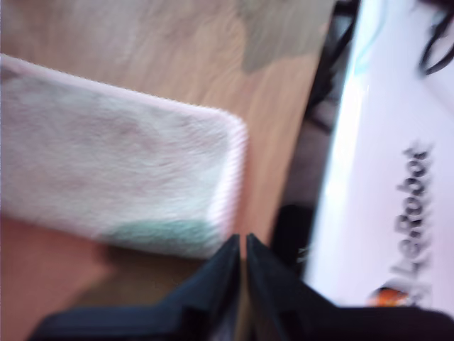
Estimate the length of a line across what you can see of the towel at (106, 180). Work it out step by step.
Physical size ~ 13.6 cm
Edges: (92, 238), (130, 90)
Apparent size = sqrt((130 - 92)**2 + (238 - 90)**2) = 153 px
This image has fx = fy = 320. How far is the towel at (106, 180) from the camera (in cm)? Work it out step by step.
Depth = focal length * physical size / apparent size = 320 * 13.6 / 153 = 28.4 cm
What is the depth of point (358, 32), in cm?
34.5
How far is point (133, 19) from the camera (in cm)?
33.7
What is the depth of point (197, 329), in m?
0.064
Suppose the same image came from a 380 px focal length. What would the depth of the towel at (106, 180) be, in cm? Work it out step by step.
Depth = focal length * physical size / apparent size = 380 * 13.6 / 153 = 33.8 cm
